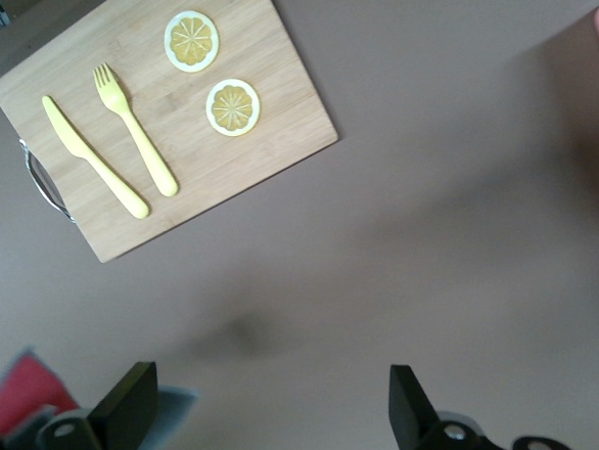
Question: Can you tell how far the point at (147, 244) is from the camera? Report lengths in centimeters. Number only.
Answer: 49

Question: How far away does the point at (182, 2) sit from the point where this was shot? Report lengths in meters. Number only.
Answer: 0.41

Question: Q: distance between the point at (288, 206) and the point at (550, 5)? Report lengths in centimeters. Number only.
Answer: 33

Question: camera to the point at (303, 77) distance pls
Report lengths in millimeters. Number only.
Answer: 411

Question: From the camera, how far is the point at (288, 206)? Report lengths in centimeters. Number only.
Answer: 46

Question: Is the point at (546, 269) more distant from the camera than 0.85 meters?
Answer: Nope.

